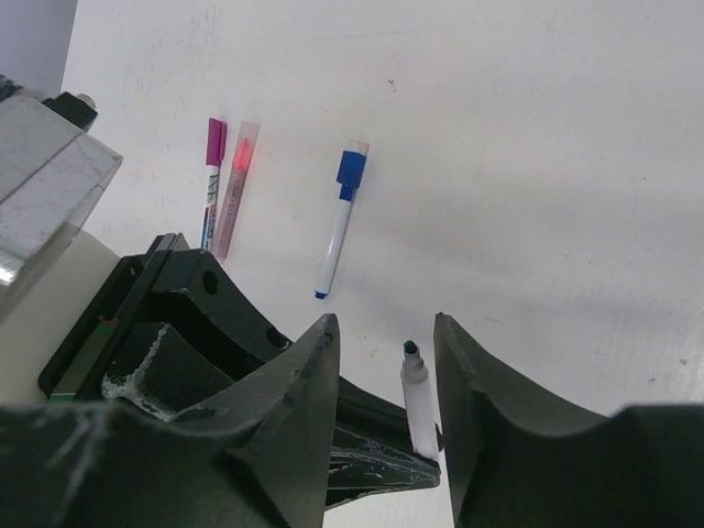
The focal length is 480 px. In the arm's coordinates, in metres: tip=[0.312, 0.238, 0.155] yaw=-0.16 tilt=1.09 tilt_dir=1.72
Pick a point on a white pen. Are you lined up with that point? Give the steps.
White pen: at (419, 403)
Spot straight below the gripper: (517, 326)
Error right in the picture ≈ 0.002 m
Error up in the picture ≈ -0.026 m
Picture right, in the arm's axes = (cos(yaw), sin(yaw)) = (cos(-0.16), sin(-0.16)) = (0.987, -0.159)
Picture up, in the arm's axes = (-sin(yaw), cos(yaw)) = (0.159, 0.987)
Move = error right · picture right + error up · picture up = 0.002 · (0.987, -0.159) + (-0.026) · (0.159, 0.987) = (-0.002, -0.026) m
New position = tip + move = (0.312, 0.238) + (-0.002, -0.026) = (0.310, 0.212) m
Distance to move = √((-0.002)² + (-0.026)²) = 0.026 m
Lined up (within 0.02 m)? 0.026 ≥ 0.02, so no
